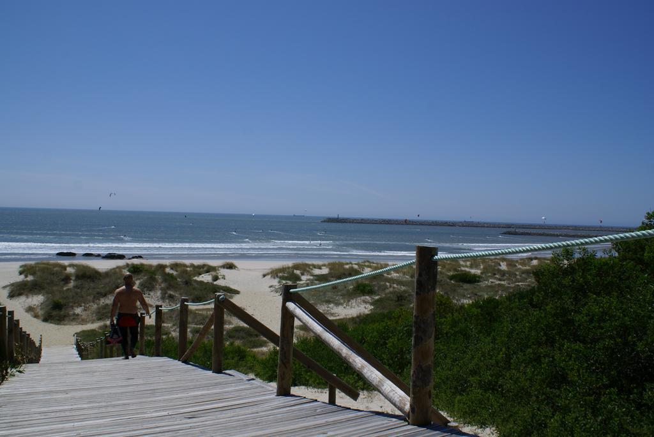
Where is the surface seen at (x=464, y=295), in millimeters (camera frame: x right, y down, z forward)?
(6466, 3630, 23156)

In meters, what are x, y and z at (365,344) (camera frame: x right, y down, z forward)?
(0.71, 2.35, 9.18)

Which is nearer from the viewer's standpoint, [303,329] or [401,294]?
[303,329]

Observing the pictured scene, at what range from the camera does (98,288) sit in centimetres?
2339

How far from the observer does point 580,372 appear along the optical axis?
4.62 metres

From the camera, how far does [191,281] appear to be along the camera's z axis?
2589cm

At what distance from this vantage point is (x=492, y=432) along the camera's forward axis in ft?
16.4

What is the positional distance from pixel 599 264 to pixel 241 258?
44.6 meters

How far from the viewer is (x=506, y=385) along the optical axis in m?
5.31

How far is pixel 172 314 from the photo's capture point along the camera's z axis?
19.6 meters

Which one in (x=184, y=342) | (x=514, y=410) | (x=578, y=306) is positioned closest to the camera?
(x=514, y=410)

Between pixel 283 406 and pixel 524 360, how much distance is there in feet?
10.0

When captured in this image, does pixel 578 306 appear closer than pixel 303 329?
Yes

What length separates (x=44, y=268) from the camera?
27.0 meters

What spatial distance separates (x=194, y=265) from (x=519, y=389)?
109 feet

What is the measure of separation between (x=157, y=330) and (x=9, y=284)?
20.6 metres

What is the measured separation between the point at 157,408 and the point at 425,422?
236 centimetres

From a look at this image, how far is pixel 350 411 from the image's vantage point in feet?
12.3

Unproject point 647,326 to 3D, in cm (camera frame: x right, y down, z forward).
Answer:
(297, 100, 457)

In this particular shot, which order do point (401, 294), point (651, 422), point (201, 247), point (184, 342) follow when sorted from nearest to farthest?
point (651, 422) → point (184, 342) → point (401, 294) → point (201, 247)

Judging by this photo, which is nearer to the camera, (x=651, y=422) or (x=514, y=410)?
(x=651, y=422)

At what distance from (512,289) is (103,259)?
35434 millimetres

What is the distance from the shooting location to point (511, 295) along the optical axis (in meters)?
11.6
